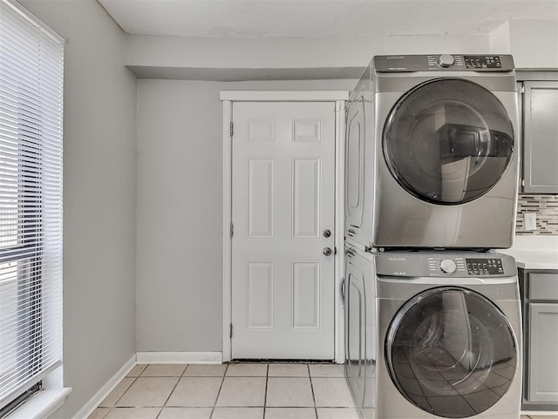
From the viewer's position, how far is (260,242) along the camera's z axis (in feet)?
9.25

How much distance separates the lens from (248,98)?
2803mm

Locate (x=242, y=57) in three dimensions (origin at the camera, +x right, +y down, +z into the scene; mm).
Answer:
(-262, -1098, 2596)

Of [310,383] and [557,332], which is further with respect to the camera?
[310,383]

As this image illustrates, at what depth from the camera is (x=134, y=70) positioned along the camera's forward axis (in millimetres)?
2676

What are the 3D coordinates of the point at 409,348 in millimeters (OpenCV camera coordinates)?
(625, 665, 1720)

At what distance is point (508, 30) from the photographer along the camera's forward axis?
239 cm

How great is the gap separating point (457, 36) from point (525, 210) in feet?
4.47

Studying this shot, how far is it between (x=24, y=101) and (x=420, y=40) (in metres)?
2.48

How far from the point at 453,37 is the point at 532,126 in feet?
2.76

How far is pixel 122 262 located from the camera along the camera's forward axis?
258 centimetres

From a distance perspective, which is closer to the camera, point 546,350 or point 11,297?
point 11,297

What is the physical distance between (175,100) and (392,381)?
8.00ft

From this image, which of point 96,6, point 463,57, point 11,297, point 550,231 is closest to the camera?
point 11,297

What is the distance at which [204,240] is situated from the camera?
2.85 metres

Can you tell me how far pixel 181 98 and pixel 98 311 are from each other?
167 cm

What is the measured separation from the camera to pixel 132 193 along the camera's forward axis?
2760 millimetres

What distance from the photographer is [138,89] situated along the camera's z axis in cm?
283

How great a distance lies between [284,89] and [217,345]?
210cm

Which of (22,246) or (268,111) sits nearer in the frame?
(22,246)

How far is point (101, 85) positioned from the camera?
224 centimetres

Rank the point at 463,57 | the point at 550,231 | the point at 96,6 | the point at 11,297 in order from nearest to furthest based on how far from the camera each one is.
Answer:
the point at 11,297 < the point at 463,57 < the point at 96,6 < the point at 550,231

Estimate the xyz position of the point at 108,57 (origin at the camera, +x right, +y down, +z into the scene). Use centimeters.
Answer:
(-111, -99, 233)
